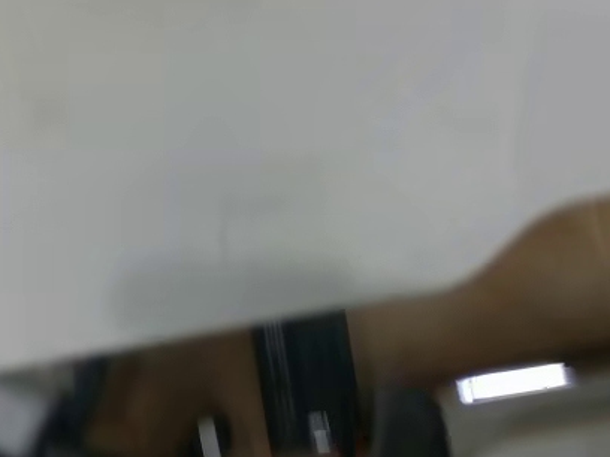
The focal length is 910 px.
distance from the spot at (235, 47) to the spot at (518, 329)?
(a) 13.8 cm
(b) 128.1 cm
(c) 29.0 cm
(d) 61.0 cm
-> (d)
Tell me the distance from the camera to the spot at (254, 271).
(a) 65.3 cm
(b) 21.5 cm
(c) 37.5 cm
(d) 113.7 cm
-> (c)
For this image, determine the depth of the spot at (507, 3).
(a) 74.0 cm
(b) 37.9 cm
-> (b)
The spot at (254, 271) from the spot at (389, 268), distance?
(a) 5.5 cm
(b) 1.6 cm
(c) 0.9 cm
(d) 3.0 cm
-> (a)
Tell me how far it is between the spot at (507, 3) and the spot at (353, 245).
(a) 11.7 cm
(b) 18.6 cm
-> (a)
